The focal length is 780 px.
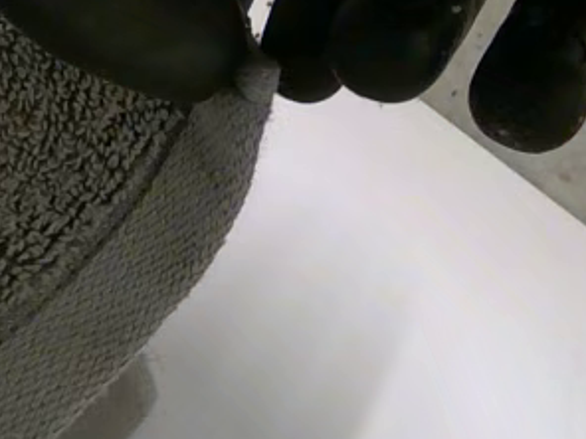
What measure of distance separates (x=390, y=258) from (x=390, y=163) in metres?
0.094

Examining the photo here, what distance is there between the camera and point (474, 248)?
0.421m

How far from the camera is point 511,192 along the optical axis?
0.510 m

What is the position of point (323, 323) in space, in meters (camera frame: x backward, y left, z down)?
(-0.305, -0.012, 0.040)

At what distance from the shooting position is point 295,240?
338 millimetres

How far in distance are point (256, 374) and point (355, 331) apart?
0.059 m

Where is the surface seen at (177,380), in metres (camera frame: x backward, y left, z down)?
(-0.249, 0.036, 0.050)

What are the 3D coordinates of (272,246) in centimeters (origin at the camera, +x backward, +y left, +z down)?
(-32.6, 0.9, 1.1)

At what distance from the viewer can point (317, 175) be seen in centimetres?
39.1

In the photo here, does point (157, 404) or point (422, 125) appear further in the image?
point (422, 125)

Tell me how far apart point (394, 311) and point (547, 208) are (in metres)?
0.233

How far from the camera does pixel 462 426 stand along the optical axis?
0.305 metres

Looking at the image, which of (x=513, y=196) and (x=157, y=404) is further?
(x=513, y=196)

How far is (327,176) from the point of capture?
394 millimetres

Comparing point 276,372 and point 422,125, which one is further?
point 422,125

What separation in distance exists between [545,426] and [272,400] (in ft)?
0.450

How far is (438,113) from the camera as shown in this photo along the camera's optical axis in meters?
0.554

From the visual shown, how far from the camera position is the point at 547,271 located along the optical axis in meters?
0.452

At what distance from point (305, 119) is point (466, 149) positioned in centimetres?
14.3

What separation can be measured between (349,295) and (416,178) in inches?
5.51

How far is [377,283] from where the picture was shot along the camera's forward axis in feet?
1.131
